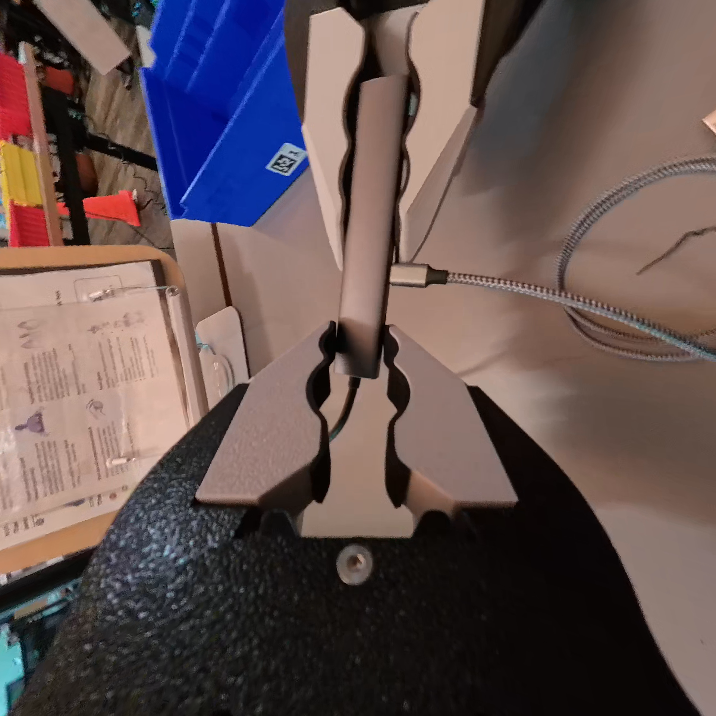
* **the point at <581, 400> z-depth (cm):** 20.4
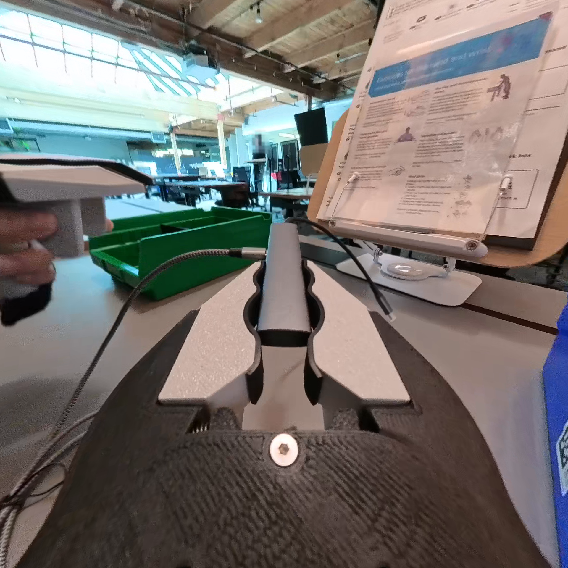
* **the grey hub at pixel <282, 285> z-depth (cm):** 11.1
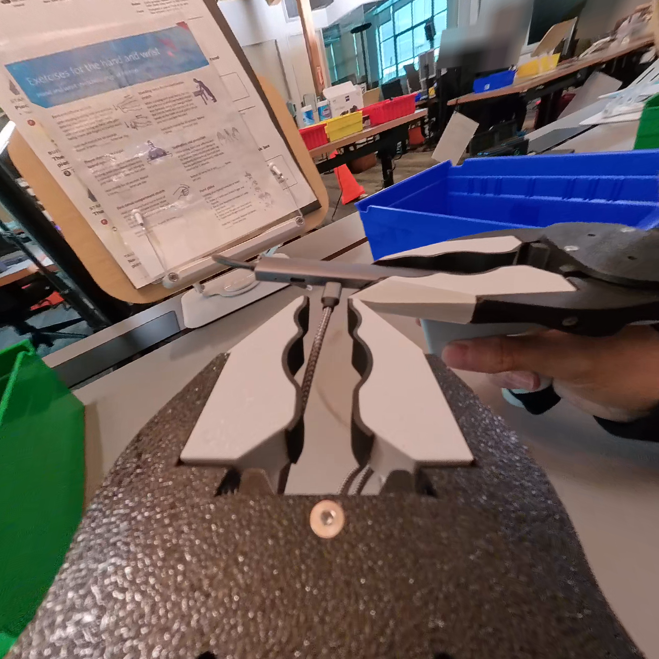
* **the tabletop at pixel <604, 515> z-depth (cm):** 16.2
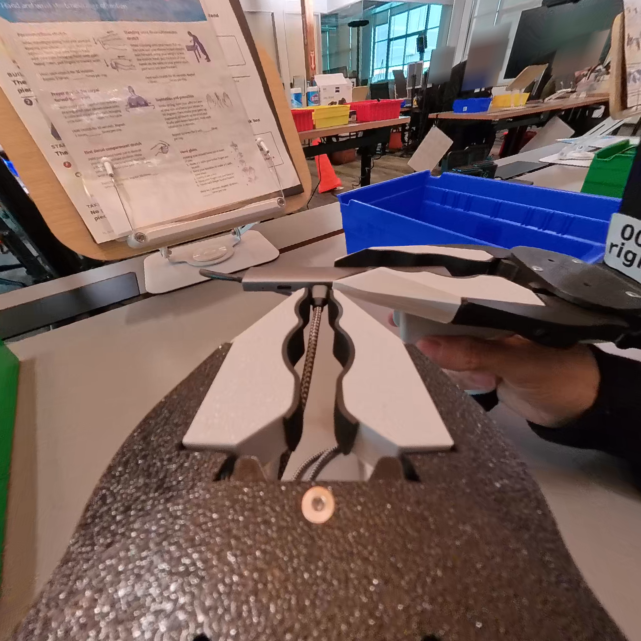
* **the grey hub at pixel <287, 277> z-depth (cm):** 16.2
